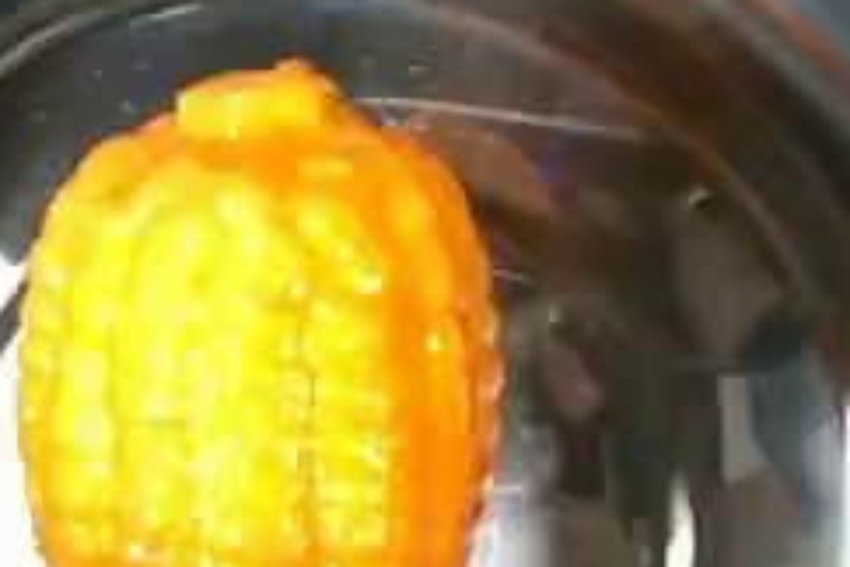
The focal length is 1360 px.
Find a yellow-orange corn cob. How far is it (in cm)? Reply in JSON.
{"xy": [257, 355], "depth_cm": 11.9}
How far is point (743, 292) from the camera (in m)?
0.190
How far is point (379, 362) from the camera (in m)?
0.121
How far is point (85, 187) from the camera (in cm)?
13.0
